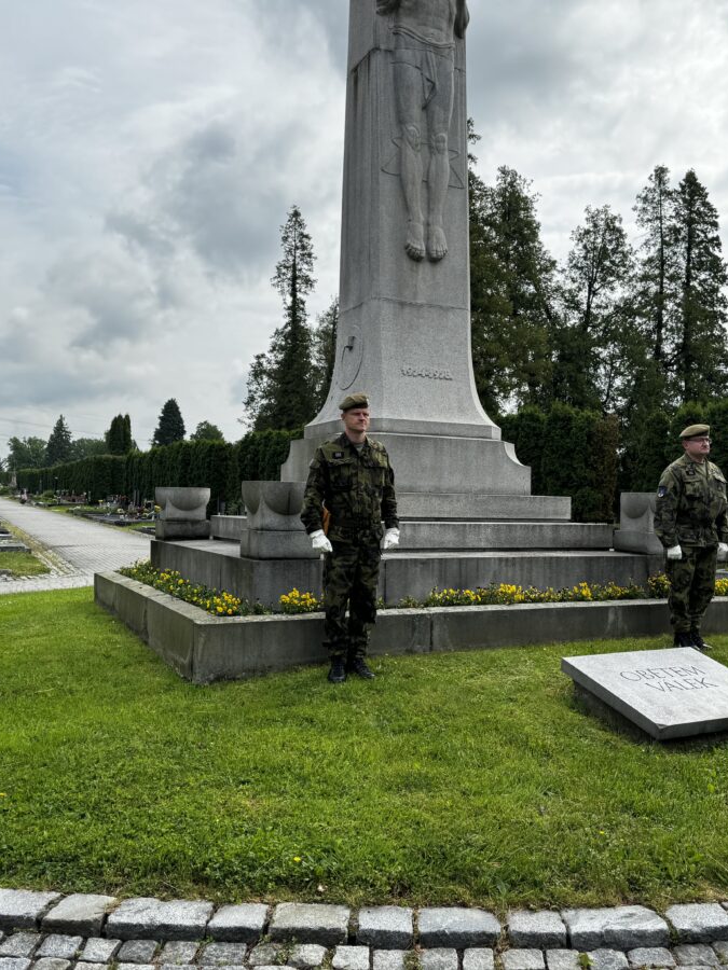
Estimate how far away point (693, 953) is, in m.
2.678
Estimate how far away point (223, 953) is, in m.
2.562
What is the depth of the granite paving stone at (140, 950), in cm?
258.0
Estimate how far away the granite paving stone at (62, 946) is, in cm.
259.4
